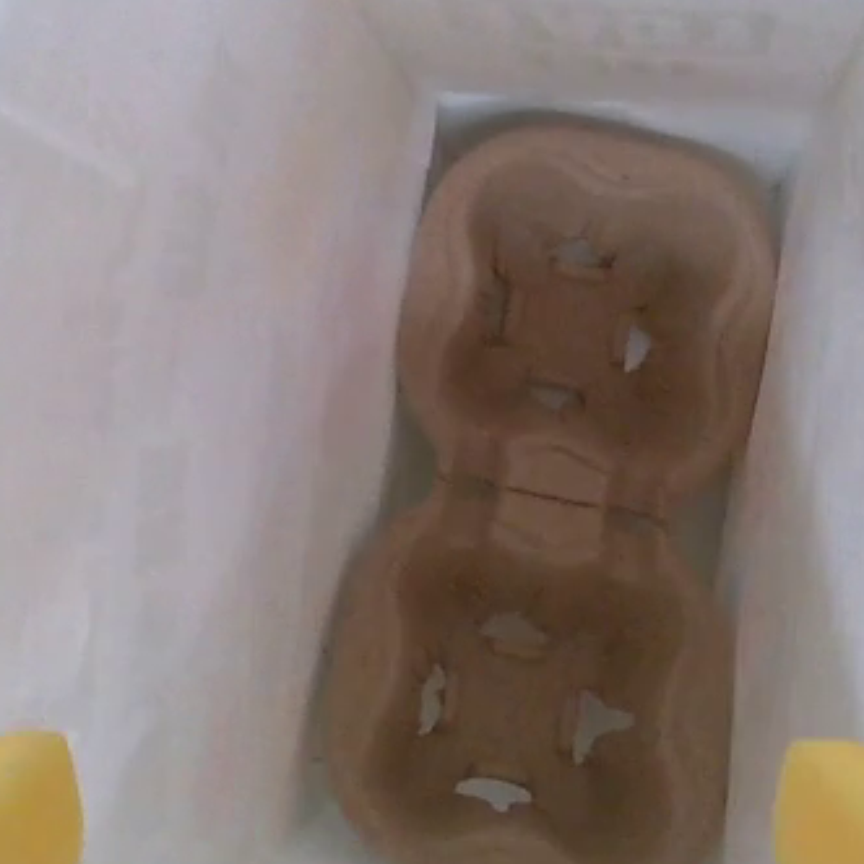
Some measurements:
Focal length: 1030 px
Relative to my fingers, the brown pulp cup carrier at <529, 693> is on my right.
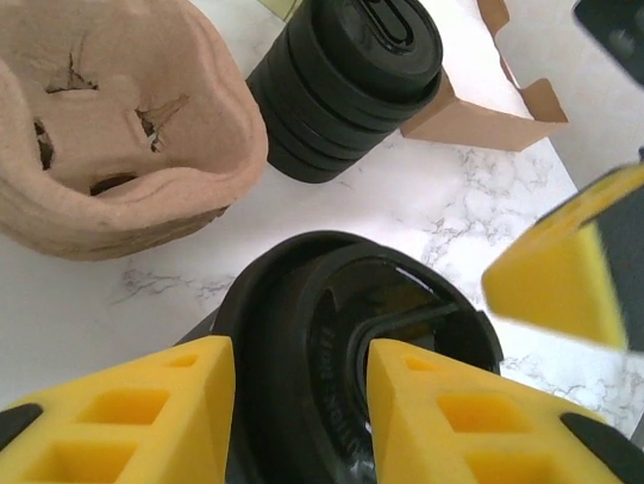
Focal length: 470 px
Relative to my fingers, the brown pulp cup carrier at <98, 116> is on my left.
